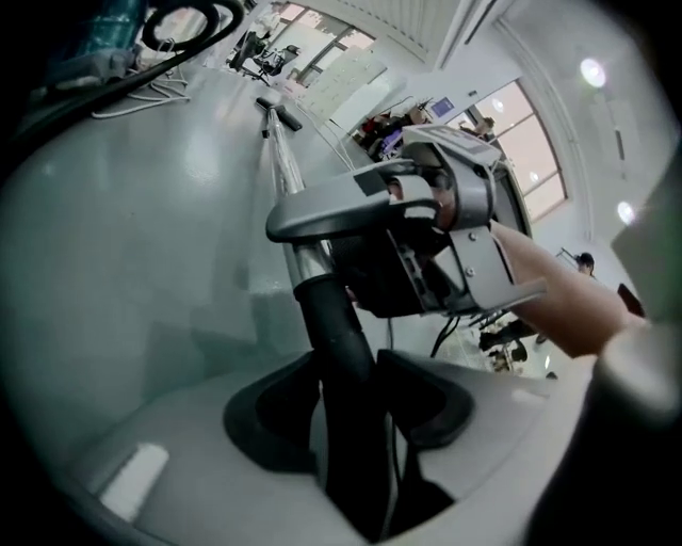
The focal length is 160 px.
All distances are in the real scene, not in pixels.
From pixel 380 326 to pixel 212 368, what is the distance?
10.58 inches

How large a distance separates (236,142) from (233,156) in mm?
69

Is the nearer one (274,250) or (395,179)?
(395,179)

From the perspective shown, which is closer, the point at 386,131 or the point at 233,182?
the point at 233,182

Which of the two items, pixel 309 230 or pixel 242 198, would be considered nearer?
pixel 309 230

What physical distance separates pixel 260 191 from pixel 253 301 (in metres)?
0.198

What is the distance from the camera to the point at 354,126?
8.001ft

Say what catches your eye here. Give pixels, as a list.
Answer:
- wand (282, 150)

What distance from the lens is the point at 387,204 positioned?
0.099 meters

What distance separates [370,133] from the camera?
102.79 inches

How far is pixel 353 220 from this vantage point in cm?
10.4

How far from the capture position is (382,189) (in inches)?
3.92

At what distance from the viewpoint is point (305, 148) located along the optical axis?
49.4 centimetres

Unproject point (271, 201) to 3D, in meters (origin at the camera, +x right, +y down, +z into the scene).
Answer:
(-0.129, -0.127, 0.253)

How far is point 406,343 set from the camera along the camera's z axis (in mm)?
332

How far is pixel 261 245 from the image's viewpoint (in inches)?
7.91

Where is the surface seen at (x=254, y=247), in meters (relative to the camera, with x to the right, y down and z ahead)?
(-0.118, -0.034, 0.191)

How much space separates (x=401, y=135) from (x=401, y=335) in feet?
11.565
